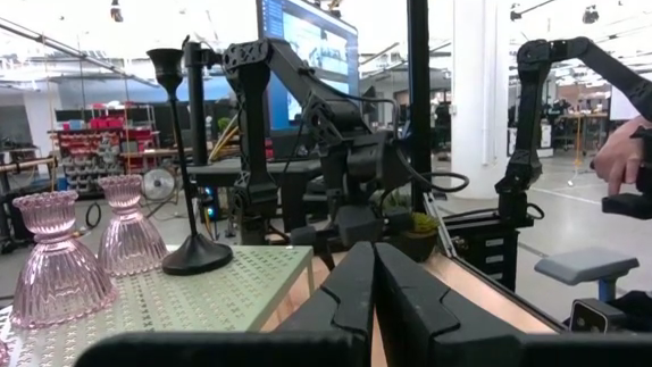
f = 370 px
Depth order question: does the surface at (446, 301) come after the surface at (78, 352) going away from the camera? No
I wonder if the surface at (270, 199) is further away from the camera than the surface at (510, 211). No
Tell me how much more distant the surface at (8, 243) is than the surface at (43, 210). 222.1 cm
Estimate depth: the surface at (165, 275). 34.6 cm
